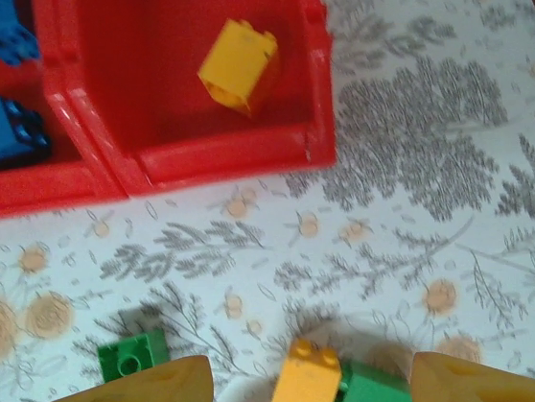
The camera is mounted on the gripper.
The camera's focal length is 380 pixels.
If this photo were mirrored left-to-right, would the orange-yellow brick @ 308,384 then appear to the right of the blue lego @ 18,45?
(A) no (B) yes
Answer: A
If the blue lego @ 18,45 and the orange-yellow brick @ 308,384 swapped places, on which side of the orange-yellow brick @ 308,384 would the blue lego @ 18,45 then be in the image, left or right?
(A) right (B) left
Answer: A
